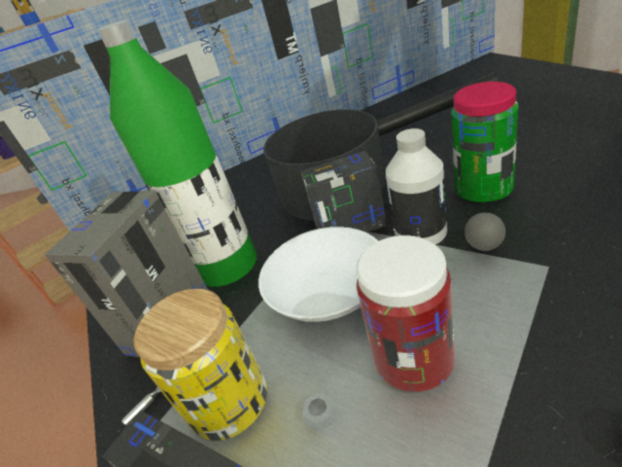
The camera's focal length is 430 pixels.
Between the jar located at (407, 311) and the ball located at (485, 232), the distance is 203mm.
The camera sees the bowl located at (315, 274) at a depth of 523mm.
The surface at (431, 321) and the bowl located at (315, 274) sit about 220mm from each other.
